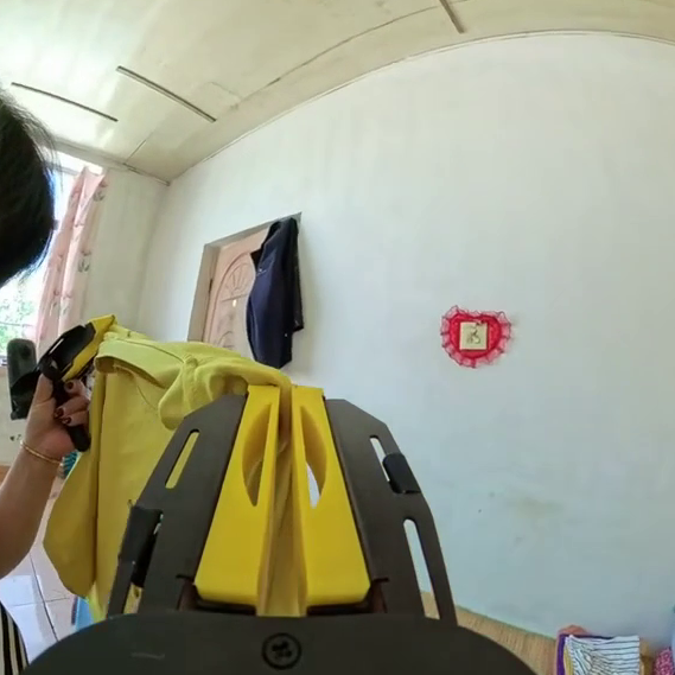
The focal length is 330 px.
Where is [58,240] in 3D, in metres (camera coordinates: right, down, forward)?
(-2.923, -1.201, 2.739)

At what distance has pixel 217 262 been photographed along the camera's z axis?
2.841 m

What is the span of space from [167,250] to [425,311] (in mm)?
2959

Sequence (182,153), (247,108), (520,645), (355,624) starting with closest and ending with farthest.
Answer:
(355,624), (520,645), (247,108), (182,153)

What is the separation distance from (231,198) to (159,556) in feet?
10.145

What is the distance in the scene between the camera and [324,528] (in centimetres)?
6.5

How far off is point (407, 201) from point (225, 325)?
5.410 ft

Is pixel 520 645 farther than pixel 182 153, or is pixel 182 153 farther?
pixel 182 153

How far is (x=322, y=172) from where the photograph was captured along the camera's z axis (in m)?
2.129

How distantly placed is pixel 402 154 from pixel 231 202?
1.593 metres

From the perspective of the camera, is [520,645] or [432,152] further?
[432,152]

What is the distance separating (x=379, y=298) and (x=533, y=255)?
0.764 meters

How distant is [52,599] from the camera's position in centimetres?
111.9

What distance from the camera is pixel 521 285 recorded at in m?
1.326

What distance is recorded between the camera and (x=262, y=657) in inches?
1.36

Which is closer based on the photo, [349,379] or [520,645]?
[520,645]

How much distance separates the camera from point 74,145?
107.43 inches

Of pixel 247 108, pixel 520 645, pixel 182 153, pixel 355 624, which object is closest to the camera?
pixel 355 624

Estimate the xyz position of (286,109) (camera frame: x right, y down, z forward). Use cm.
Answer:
(-35.7, -197.3, 253.0)

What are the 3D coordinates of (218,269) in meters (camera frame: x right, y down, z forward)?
(-1.025, -0.620, 2.806)

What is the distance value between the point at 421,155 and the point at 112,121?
3.005 m

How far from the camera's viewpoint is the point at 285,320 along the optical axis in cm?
195.0

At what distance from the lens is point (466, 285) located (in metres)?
1.463
